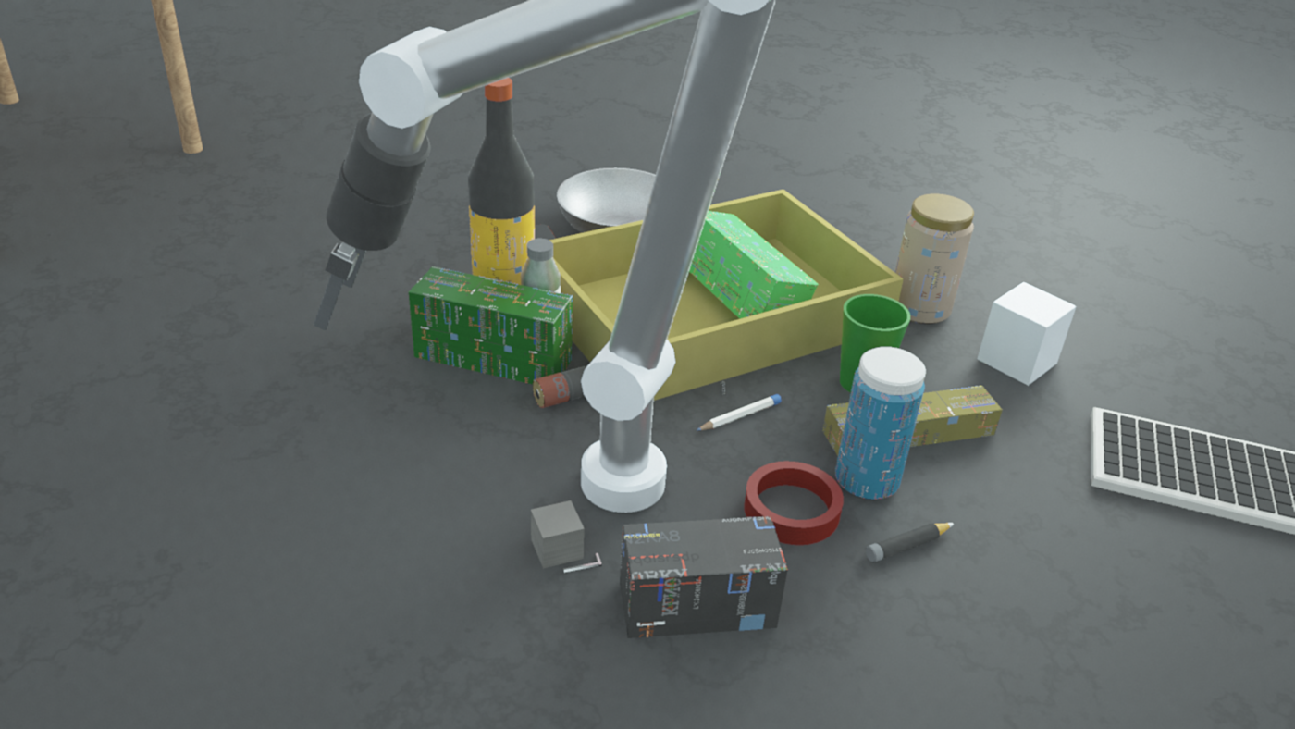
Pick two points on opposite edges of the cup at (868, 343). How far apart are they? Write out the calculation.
Real size ≈ 6.3 cm
Endpoints: (842, 342), (899, 345)
Apparent size = √((899 − 842)² + (345 − 342)²) = 57 px
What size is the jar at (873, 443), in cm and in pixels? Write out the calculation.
Real size ≈ 15.9 cm
Endpoints: (860, 497), (897, 349)
Apparent size = √((897 − 860)² + (497 − 349)²) = 153 px
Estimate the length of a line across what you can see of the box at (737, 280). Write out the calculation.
Real size ≈ 9.2 cm
Endpoints: (721, 301), (768, 244)
Apparent size = √((768 − 721)² + (301 − 244)²) = 74 px
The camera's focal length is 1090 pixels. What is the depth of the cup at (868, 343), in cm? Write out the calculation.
Depth = focal length × real size ÷ apparent size = 1090 × 6.3 ÷ 57 = 120.5 cm
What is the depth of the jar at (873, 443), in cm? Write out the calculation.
Depth = focal length × real size ÷ apparent size = 1090 × 15.9 ÷ 153 = 113.3 cm
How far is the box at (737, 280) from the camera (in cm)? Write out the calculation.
Depth = focal length × real size ÷ apparent size = 1090 × 9.2 ÷ 74 = 135.5 cm
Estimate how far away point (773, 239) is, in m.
1.548
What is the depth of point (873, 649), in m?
0.962
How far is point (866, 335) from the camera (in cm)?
120.4
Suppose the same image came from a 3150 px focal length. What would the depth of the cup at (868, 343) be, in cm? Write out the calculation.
Depth = focal length × real size ÷ apparent size = 3150 × 6.3 ÷ 57 = 348.2 cm
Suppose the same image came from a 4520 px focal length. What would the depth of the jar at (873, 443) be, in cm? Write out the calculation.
Depth = focal length × real size ÷ apparent size = 4520 × 15.9 ÷ 153 = 469.7 cm
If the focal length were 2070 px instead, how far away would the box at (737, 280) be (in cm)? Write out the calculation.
Depth = focal length × real size ÷ apparent size = 2070 × 9.2 ÷ 74 = 257.4 cm
